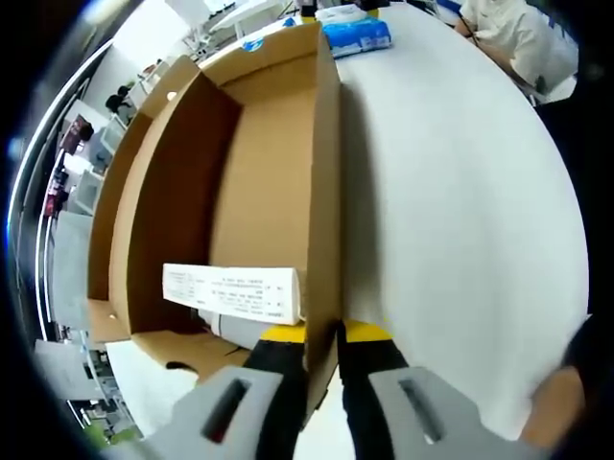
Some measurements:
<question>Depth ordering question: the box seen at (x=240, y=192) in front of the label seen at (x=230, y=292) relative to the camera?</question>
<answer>No</answer>
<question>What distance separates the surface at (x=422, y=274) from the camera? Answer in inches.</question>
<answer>5.5 in</answer>
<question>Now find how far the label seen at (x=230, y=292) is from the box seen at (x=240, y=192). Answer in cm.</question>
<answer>12.9 cm</answer>
